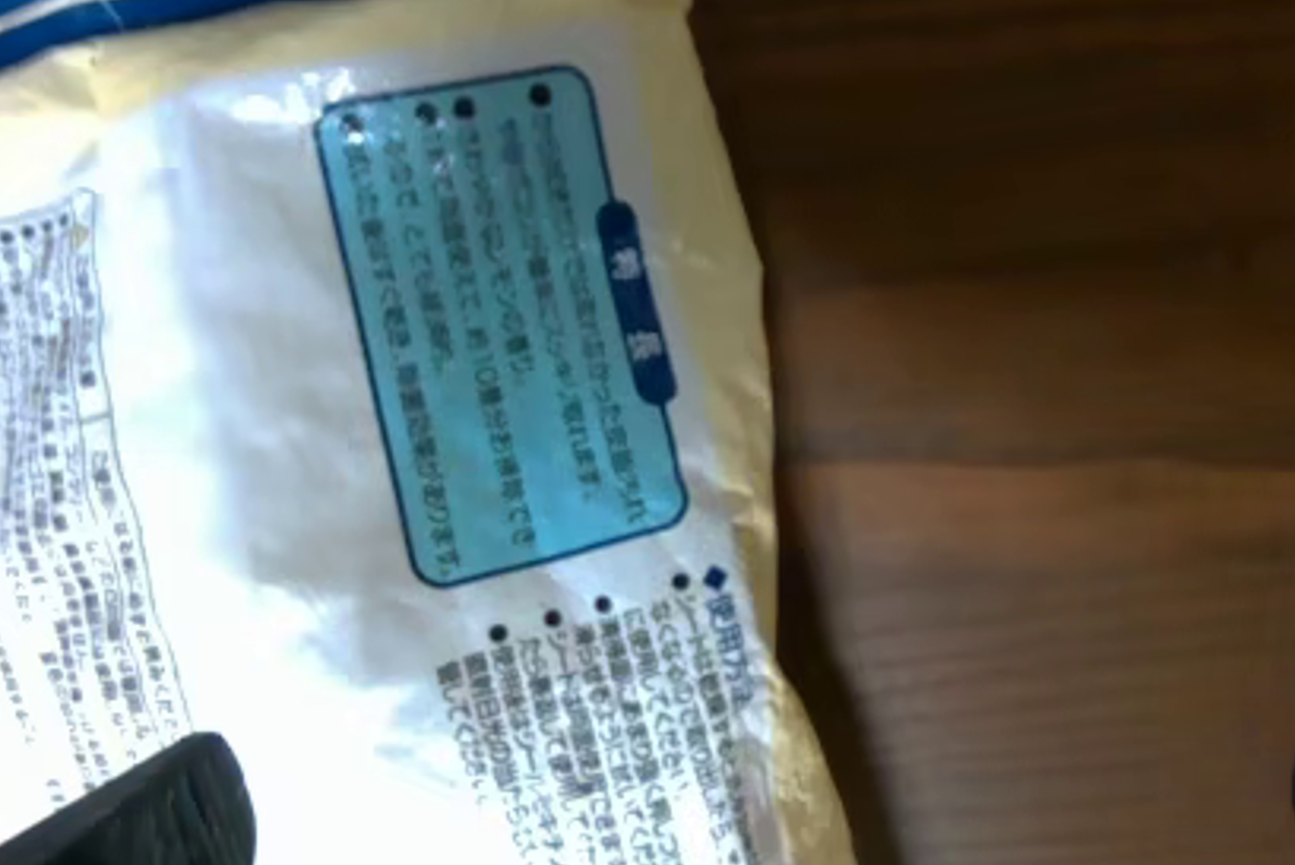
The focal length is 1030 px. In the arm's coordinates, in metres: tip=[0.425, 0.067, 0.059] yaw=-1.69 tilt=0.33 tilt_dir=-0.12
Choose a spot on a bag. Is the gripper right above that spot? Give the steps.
Bag: at (270, 270)
Going straight down, the gripper lands at: (744, 677)
Gap right in the image ≈ -0.058 m
Gap up in the image ≈ 0.050 m
Image right, in the arm's axes = (cos(yaw), sin(yaw)) = (cos(-1.69), sin(-1.69)) = (-0.119, -0.993)
Image up, in the arm's axes = (-sin(yaw), cos(yaw)) = (0.993, -0.119)
Move = gap right · image right + gap up · image up = -0.058 · (-0.119, -0.993) + 0.050 · (0.993, -0.119) = (0.057, 0.052) m
Goal = tip + move = (0.425, 0.067) + (0.057, 0.052) = (0.482, 0.119) m
Length of the move = √(0.057² + 0.052²) = 0.077 m
Lined up (within 0.02 m)? 0.077 ≥ 0.02, so no
